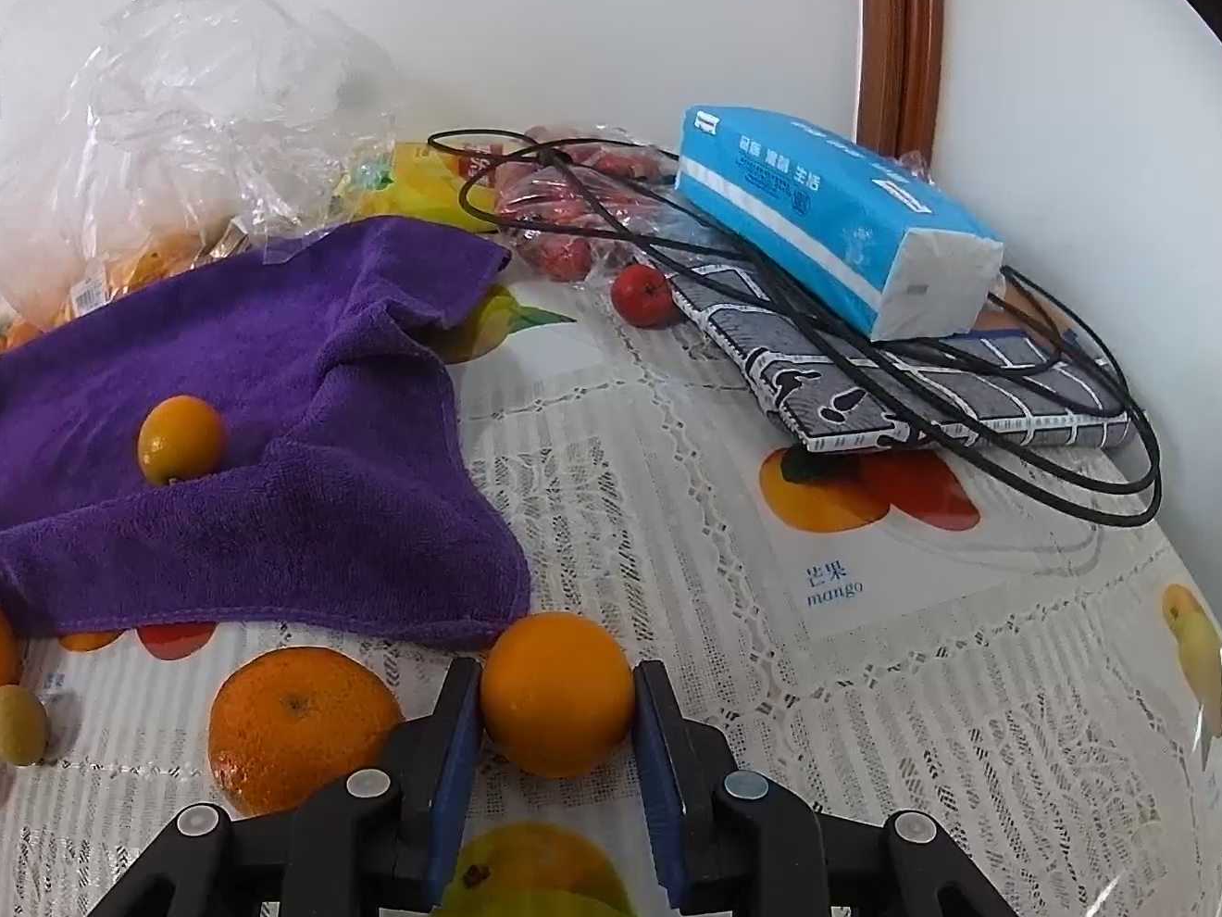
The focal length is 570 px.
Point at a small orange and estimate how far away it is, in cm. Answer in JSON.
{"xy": [558, 681], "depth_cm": 10.0}
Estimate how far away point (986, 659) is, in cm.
11.7
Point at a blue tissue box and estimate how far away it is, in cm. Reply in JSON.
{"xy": [872, 238], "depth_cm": 16.7}
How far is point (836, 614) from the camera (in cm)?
13.1
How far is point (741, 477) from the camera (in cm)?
16.2
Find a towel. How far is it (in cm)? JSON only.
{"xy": [342, 509], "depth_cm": 12.9}
